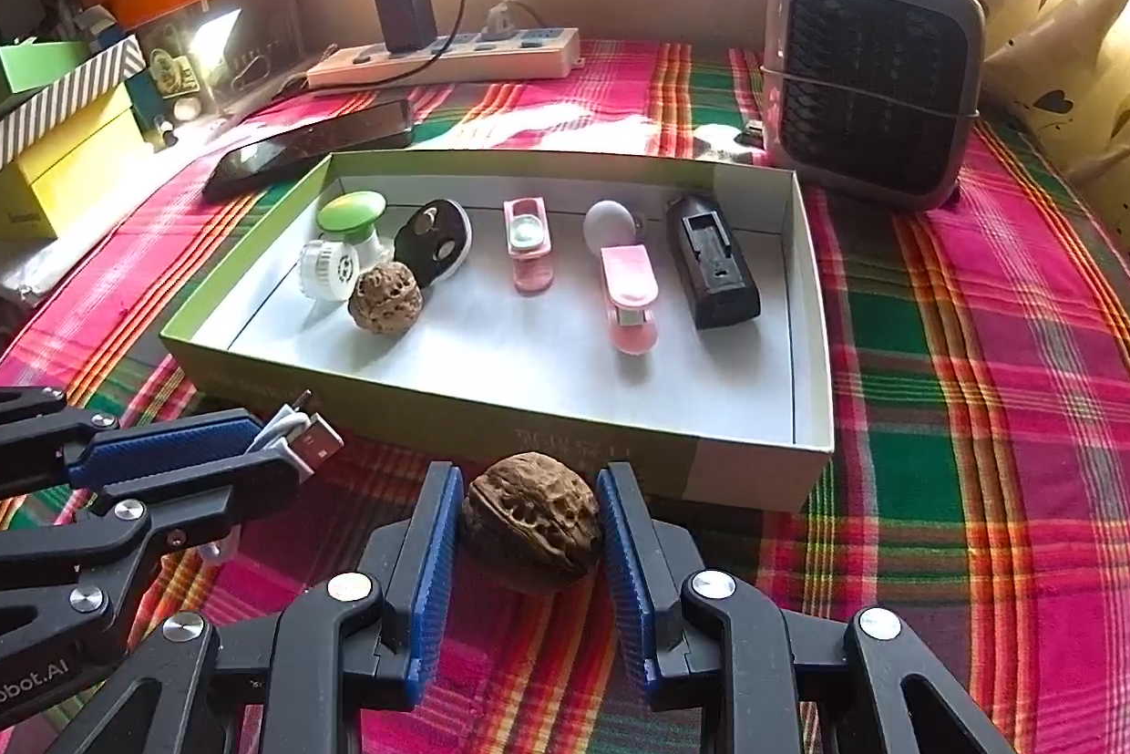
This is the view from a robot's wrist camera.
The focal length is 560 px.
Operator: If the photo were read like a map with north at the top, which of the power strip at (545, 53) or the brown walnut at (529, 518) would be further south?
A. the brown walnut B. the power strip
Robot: A
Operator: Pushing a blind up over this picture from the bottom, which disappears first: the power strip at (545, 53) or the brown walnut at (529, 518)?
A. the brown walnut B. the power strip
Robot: A
